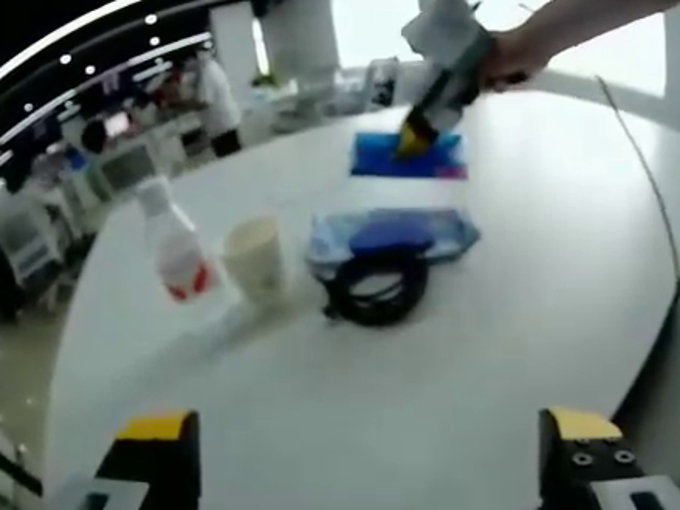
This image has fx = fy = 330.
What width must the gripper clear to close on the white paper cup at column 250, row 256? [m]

0.057 m

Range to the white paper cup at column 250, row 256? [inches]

11.9 in

